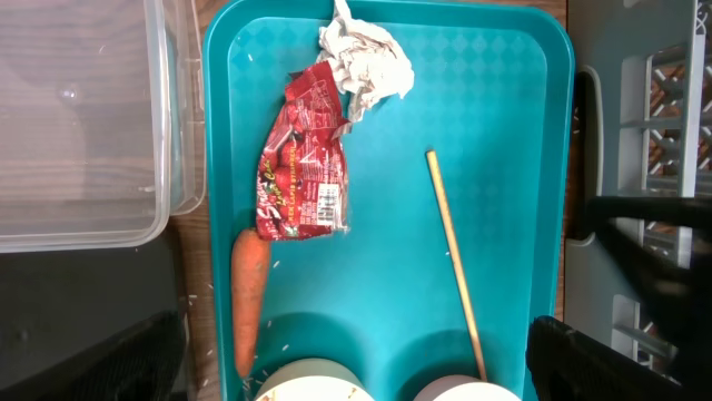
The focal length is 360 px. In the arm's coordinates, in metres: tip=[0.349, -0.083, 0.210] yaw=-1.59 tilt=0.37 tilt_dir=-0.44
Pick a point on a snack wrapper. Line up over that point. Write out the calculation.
Snack wrapper: pixel (303, 177)
Going straight down, the gripper lands at: (317, 214)
Gap right in the image ≈ -0.012 m
Gap up in the image ≈ 0.030 m
Image right, in the arm's axes = (cos(yaw), sin(yaw)) = (cos(-1.59), sin(-1.59)) = (-0.019, -1.000)
Image up, in the arm's axes = (-sin(yaw), cos(yaw)) = (1.000, -0.019)
Move = gap right × image right + gap up × image up = -0.012 × (-0.019, -1.000) + 0.030 × (1.000, -0.019) = (0.030, 0.011) m
Target = tip + move = (0.349, -0.083) + (0.030, 0.011) = (0.379, -0.072) m
Length of the move = √(0.030² + 0.011²) = 0.032 m
Lined up before the move (within 0.02 m)? 0.032 ≥ 0.02, so no
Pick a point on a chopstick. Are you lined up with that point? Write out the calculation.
Chopstick: pixel (431, 155)
Going straight down, the gripper lands at: (317, 214)
Gap right in the image ≈ 0.097 m
Gap up in the image ≈ 0.048 m
Image right, in the arm's axes = (cos(yaw), sin(yaw)) = (cos(-1.59), sin(-1.59)) = (-0.019, -1.000)
Image up, in the arm's axes = (-sin(yaw), cos(yaw)) = (1.000, -0.019)
Move = gap right × image right + gap up × image up = 0.097 × (-0.019, -1.000) + 0.048 × (1.000, -0.019) = (0.046, -0.098) m
Target = tip + move = (0.349, -0.083) + (0.046, -0.098) = (0.395, -0.181) m
Length of the move = √(0.046² + (-0.098)²) = 0.108 m
Lined up (within 0.02 m)? 0.108 ≥ 0.02, so no
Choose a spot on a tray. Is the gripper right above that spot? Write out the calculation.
Tray: pixel (362, 310)
Going straight down, the gripper lands at: (317, 214)
Gap right in the image ≈ 0.040 m
Gap up in the image ≈ -0.090 m
Image right, in the arm's axes = (cos(yaw), sin(yaw)) = (cos(-1.59), sin(-1.59)) = (-0.019, -1.000)
Image up, in the arm's axes = (-sin(yaw), cos(yaw)) = (1.000, -0.019)
Move = gap right × image right + gap up × image up = 0.040 × (-0.019, -1.000) + (-0.090) × (1.000, -0.019) = (-0.091, -0.038) m
Target = tip + move = (0.349, -0.083) + (-0.091, -0.038) = (0.258, -0.121) m
Length of the move = √((-0.091)² + (-0.038)²) = 0.099 m
Lined up (within 0.02 m)? 0.099 ≥ 0.02, so no
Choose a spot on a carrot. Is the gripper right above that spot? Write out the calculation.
Carrot: pixel (250, 248)
Going straight down, the gripper lands at: (317, 214)
Gap right in the image ≈ -0.052 m
Gap up in the image ≈ -0.025 m
Image right, in the arm's axes = (cos(yaw), sin(yaw)) = (cos(-1.59), sin(-1.59)) = (-0.019, -1.000)
Image up, in the arm's axes = (-sin(yaw), cos(yaw)) = (1.000, -0.019)
Move = gap right × image right + gap up × image up = -0.052 × (-0.019, -1.000) + (-0.025) × (1.000, -0.019) = (-0.024, 0.052) m
Target = tip + move = (0.349, -0.083) + (-0.024, 0.052) = (0.325, -0.031) m
Length of the move = √((-0.024)² + 0.052²) = 0.057 m
Lined up (within 0.02 m)? 0.057 ≥ 0.02, so no
